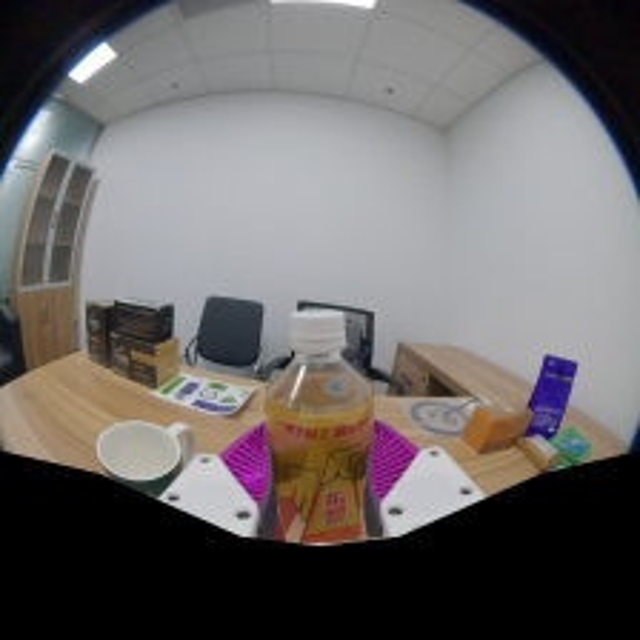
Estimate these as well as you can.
Input: Camera-to-point (261, 321) range? Roughly is fine.
Output: Roughly 1.5 m
Input: From where this photo was taken, how far away is point (372, 190)? Roughly is fine.
Output: Roughly 1.6 m
Input: Does point (424, 307) sit beyond the 0.7 m mark from the camera?
Output: Yes
